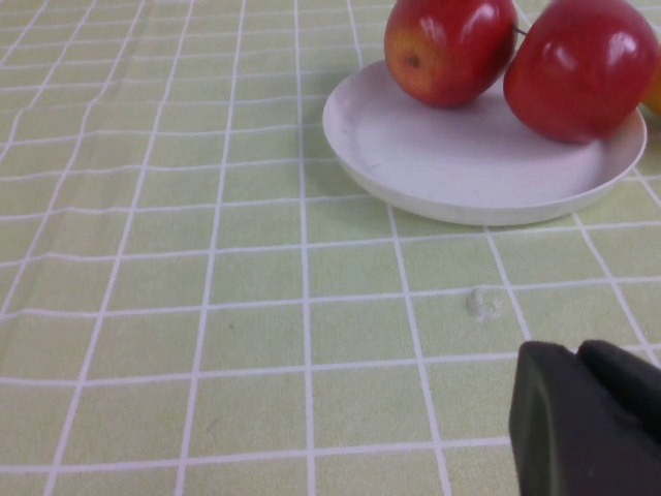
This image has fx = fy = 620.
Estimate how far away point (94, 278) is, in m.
0.315
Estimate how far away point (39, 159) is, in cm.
40.0
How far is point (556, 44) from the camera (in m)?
0.332
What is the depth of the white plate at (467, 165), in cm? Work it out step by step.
Real span ≈ 16.9 cm
Opposite edges: (323, 127), (627, 173)
Apparent span = √((627 − 323)² + (173 − 127)²) = 307 px
Distance from the camera = focal length × real span ÷ apparent span = 620 × 16.9 ÷ 307 = 34.1 cm
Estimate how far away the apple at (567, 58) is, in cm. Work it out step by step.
Real span ≈ 7.0 cm
Opposite edges: (527, 35), (640, 101)
Apparent span = √((640 − 527)² + (101 − 35)²) = 131 px
Distance from the camera = focal length × real span ÷ apparent span = 620 × 7.0 ÷ 131 = 33.1 cm
